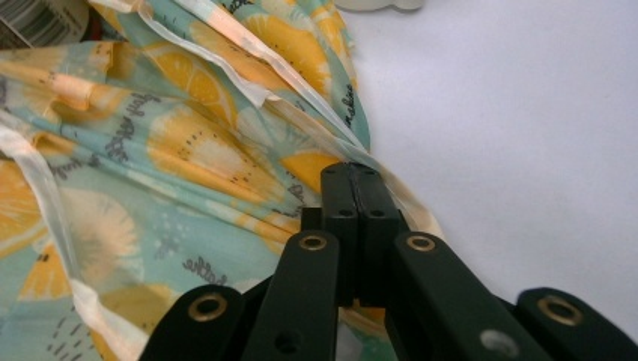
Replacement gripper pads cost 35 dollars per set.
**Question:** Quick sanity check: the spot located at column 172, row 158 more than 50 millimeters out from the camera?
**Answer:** Yep.

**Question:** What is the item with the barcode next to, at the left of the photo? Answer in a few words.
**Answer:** the fruit-patterned fabric

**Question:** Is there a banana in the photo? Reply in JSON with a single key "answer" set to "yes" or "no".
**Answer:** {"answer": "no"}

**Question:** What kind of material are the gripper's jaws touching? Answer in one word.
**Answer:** fabric

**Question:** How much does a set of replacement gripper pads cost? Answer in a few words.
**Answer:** 35 dollars

